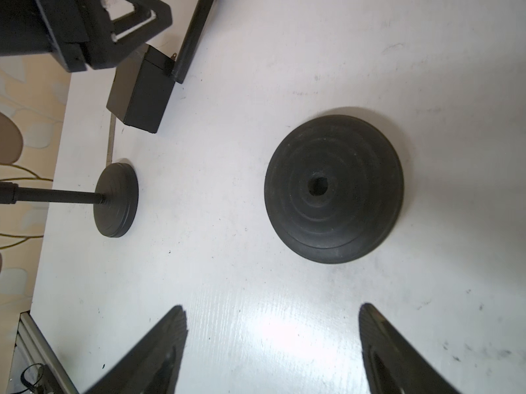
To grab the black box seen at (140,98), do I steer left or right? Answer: That's left.
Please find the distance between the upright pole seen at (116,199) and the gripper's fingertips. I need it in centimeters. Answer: 34.2 cm in a straight line.
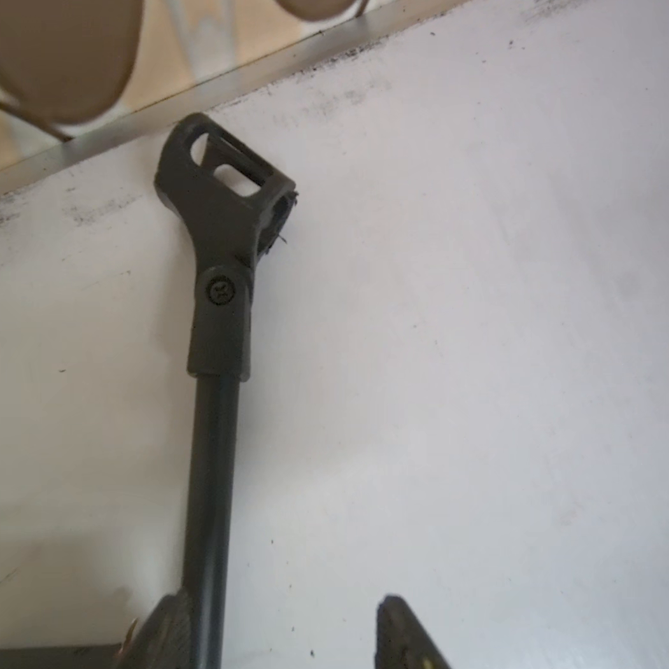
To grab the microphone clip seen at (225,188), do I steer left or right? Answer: That's left.
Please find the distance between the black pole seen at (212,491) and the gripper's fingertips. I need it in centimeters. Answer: 6.2 cm in a straight line.
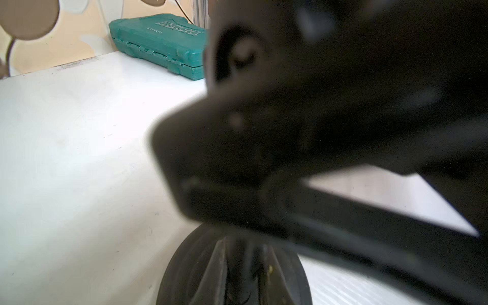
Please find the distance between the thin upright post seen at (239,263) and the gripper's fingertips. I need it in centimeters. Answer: 2.5 cm in a straight line.
